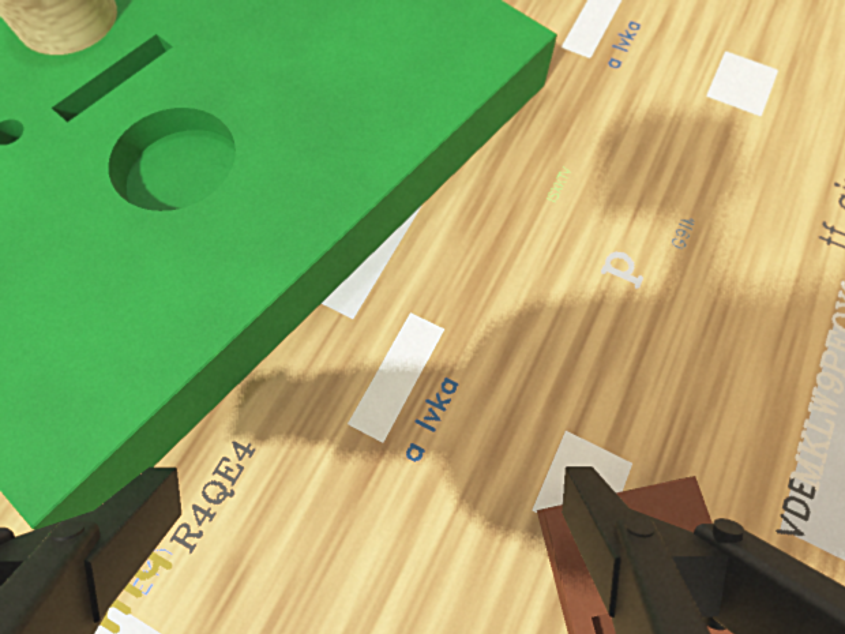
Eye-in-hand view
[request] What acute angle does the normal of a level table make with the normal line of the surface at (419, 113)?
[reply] around 0 deg
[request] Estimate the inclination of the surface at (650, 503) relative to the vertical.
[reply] around 90 deg
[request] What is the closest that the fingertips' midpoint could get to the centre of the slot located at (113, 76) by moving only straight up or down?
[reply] around 7 in
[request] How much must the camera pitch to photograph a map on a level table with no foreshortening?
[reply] around 22 deg
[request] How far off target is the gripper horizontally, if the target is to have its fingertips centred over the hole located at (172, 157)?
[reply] around 5 in
